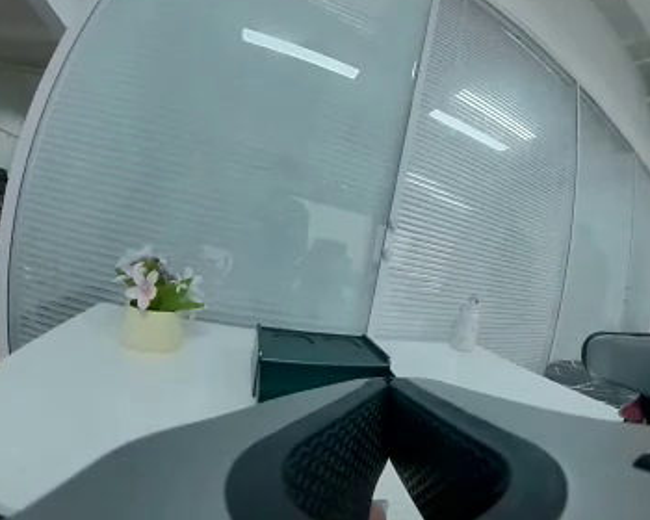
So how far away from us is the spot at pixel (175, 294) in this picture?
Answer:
It's roughly 54.4 cm from the lens.
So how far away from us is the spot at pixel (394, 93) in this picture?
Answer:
It's roughly 84.2 cm from the lens.
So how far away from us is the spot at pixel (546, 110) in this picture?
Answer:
It's roughly 103.0 cm from the lens.
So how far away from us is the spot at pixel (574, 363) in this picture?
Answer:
It's roughly 107.9 cm from the lens.
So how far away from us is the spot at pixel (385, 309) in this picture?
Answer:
It's roughly 90.2 cm from the lens.
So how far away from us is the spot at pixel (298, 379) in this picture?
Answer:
It's roughly 49.2 cm from the lens.
